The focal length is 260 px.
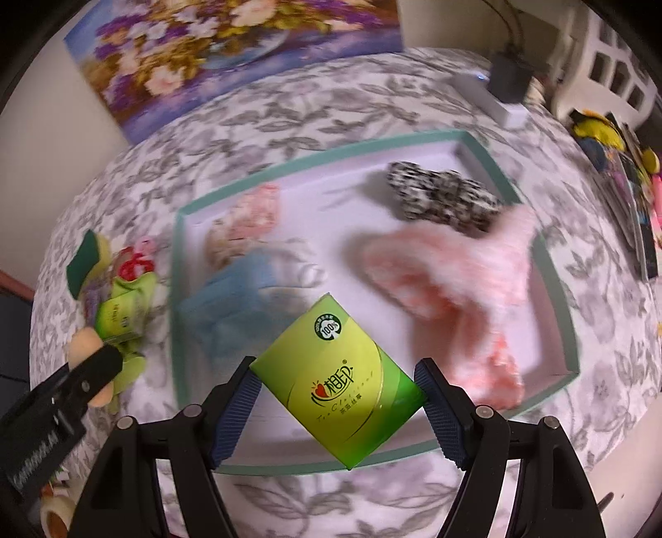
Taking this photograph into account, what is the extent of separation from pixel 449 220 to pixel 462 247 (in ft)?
0.203

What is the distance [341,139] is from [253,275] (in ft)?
0.615

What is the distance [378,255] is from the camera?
0.152 metres

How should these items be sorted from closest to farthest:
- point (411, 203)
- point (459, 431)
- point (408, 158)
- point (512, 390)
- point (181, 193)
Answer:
point (459, 431)
point (512, 390)
point (411, 203)
point (408, 158)
point (181, 193)

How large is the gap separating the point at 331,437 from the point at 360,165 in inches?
8.49

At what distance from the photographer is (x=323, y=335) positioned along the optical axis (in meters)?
0.101

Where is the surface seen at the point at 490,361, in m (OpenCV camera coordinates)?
(0.100, 0.045, 0.138)

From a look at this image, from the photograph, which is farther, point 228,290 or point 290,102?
point 290,102

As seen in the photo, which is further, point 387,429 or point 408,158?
point 408,158

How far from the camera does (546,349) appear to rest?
144 millimetres

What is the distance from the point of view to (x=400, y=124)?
23.6cm

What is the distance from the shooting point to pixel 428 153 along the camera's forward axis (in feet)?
0.688

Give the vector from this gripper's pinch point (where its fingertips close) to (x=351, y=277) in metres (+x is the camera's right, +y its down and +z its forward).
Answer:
(0.011, -0.047, 0.060)

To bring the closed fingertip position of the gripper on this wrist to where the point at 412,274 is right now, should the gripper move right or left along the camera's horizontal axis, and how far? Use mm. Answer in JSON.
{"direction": "right", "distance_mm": 41}

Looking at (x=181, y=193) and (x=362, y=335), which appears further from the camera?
(x=181, y=193)

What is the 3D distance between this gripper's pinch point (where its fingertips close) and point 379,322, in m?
0.057

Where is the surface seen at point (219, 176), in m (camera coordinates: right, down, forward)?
(-0.135, -0.134, 0.254)

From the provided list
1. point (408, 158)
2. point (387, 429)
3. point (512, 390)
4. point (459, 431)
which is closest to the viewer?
point (459, 431)

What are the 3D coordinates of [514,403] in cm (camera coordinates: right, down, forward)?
(11.7, 7.2, 12.3)

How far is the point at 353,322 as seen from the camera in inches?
4.03

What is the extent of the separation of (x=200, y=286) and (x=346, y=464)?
193mm

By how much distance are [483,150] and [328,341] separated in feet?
0.705

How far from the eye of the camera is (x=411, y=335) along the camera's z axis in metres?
0.170

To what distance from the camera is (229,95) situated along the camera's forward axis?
1.087 ft

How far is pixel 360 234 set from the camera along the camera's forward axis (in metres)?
0.198

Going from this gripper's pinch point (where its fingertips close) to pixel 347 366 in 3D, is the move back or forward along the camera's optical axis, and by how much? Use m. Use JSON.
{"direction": "back", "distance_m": 0.032}

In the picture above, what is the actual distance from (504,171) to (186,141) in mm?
441
